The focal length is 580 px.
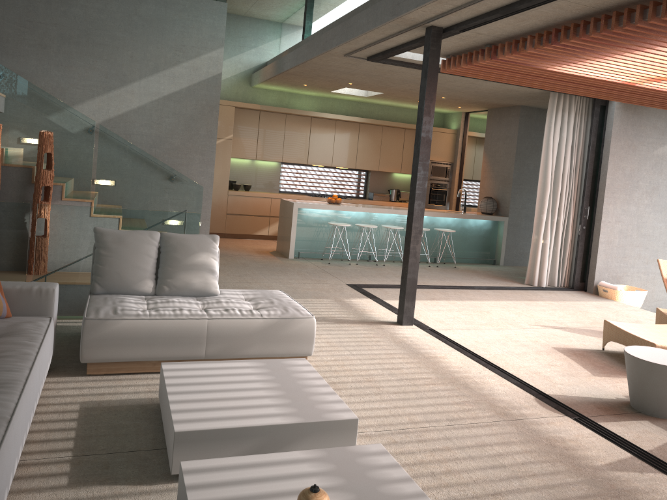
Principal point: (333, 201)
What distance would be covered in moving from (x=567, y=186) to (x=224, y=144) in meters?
5.96

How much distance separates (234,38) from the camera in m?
11.2

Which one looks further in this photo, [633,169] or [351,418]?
[633,169]

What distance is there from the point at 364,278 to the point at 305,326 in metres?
3.95

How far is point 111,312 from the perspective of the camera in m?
3.83

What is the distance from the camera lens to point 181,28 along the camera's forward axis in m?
8.31

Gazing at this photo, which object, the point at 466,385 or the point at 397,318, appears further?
the point at 397,318

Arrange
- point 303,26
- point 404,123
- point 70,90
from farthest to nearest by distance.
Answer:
point 404,123 → point 303,26 → point 70,90

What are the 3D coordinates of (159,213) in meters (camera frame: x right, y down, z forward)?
(-1.54, 0.10, 5.10)

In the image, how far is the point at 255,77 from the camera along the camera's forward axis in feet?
36.2

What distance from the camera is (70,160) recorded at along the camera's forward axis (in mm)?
6749

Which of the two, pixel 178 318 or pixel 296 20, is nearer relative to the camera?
pixel 178 318

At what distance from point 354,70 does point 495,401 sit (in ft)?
18.4

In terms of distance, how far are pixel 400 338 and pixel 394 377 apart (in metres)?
1.05

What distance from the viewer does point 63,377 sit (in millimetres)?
3677

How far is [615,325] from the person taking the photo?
5390mm

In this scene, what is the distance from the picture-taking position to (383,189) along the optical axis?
41.3ft

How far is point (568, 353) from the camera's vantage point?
211 inches

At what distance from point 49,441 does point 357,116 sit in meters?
10.0

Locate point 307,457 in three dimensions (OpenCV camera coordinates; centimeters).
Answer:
(-11, 109, 246)

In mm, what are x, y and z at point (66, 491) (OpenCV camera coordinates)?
(-1149, 1247, 2473)

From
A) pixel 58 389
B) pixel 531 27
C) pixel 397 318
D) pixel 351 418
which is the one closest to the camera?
pixel 351 418

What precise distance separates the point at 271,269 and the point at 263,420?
210 inches
